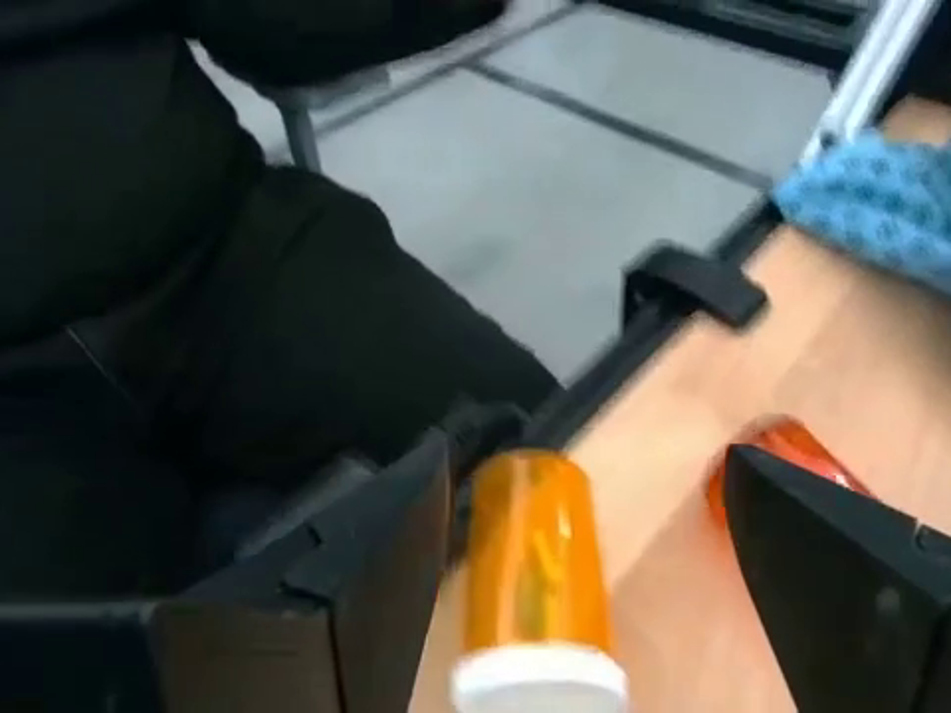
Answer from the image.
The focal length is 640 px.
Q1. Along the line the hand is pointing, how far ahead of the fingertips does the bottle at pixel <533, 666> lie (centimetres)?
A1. 1.7 centimetres.

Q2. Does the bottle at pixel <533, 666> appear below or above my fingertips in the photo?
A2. Below.

